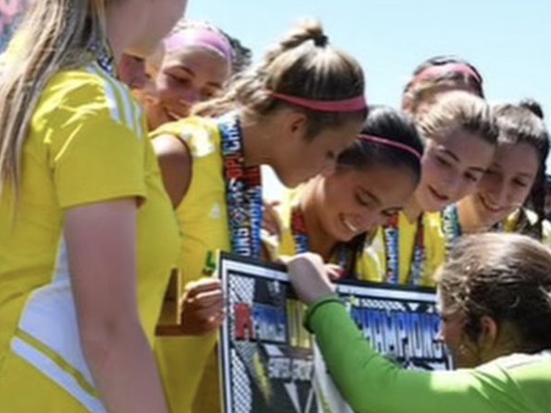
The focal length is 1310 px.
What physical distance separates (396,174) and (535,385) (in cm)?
69

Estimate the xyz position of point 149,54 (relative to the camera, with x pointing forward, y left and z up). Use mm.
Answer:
(2288, 218, 264)

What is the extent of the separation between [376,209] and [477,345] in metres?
0.45

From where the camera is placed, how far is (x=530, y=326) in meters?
3.03

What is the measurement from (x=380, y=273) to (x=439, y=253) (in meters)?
0.42

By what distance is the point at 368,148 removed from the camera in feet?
10.8

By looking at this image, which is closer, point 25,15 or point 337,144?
point 25,15

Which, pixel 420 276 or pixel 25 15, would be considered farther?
pixel 420 276

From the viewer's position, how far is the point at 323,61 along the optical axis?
9.74ft

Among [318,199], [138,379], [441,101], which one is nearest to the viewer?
[138,379]

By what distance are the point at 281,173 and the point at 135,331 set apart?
1138 millimetres

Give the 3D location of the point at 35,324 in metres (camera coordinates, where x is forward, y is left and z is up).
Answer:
(1.98, 0.36, -0.18)

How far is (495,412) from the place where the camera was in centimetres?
286

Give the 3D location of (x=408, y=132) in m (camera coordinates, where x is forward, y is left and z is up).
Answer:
(3.38, -0.34, 0.19)

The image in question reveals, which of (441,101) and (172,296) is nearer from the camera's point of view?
(172,296)

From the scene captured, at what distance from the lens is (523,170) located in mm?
4374

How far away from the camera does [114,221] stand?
6.29 feet

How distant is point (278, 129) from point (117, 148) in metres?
1.03

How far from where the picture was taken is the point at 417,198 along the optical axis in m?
3.83

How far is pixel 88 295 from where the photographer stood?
190cm

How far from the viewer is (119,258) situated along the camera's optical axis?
1.91 metres

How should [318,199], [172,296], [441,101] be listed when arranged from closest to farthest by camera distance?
[172,296], [318,199], [441,101]

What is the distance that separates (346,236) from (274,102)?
0.51 meters
